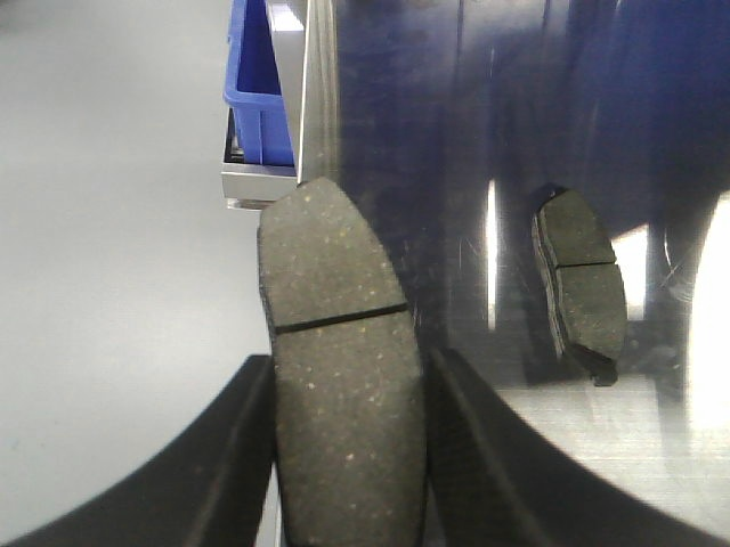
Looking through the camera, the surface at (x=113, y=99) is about 1.343 m away.
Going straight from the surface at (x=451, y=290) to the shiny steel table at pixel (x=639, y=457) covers 0.119 m.
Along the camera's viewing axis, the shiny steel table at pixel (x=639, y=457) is 0.270 m out.
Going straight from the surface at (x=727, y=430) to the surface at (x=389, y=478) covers 0.247 m.
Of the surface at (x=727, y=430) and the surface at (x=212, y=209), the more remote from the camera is the surface at (x=212, y=209).
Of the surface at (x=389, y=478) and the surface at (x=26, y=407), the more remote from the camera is the surface at (x=26, y=407).
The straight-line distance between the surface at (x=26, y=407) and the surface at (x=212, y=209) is 0.511 m.
